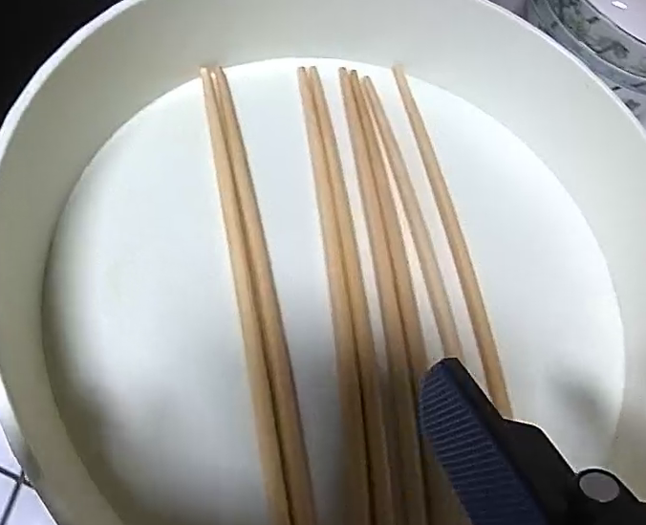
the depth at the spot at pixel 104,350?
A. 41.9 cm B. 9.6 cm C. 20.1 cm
C
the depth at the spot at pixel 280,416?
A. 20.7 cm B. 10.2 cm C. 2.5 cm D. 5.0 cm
A
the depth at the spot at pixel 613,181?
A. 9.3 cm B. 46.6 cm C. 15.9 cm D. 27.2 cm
D
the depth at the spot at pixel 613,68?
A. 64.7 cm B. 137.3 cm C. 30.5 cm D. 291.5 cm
C
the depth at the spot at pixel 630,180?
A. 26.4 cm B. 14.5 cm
A
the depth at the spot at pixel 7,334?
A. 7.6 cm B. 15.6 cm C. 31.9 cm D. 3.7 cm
B
